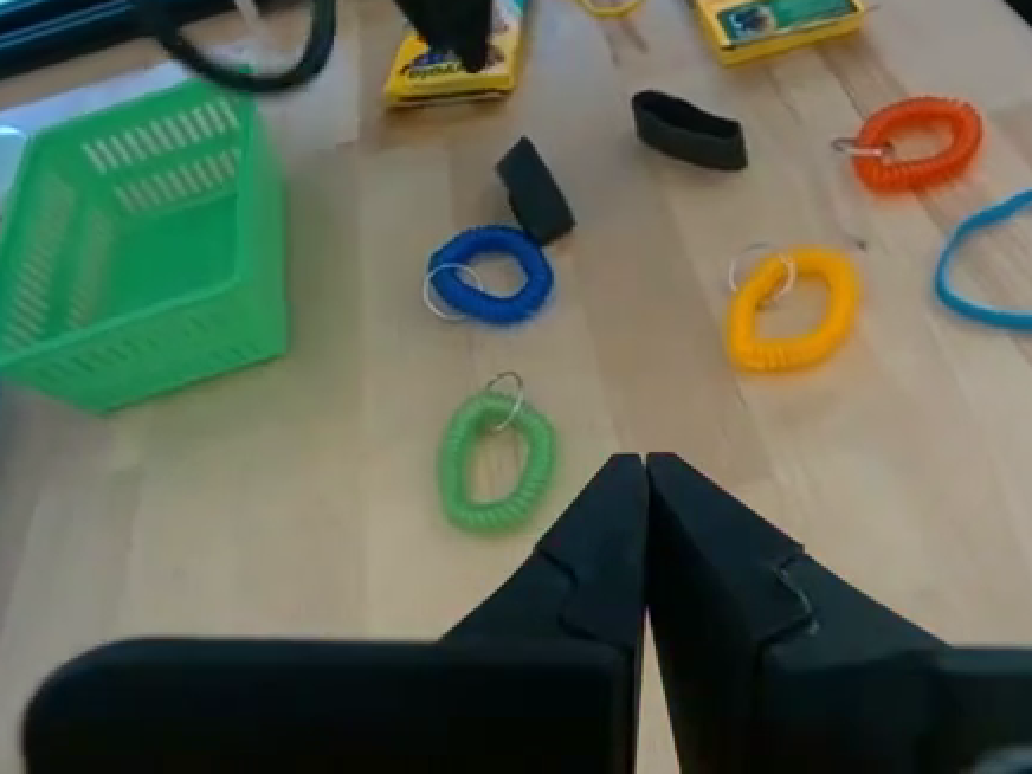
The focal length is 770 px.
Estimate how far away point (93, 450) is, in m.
0.318
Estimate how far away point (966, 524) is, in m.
0.230
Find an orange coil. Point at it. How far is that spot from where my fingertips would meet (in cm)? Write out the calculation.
Where the fingertips would meet: pixel (638, 489), depth ≈ 11.0 cm
Orange coil: pixel (888, 173), depth ≈ 31.0 cm
Ahead = object depth − fingertip depth = 31.0 − 11.0 = 20.0 cm
Right of the fingertips ≈ 12.0 cm
Down from the fingertips ≈ -9.3 cm
Total distance = √(ahead² + right² + down²) = √(20.0² + 12.0² + (-9.3)²) = 25.1 cm
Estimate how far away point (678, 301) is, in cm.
30.2
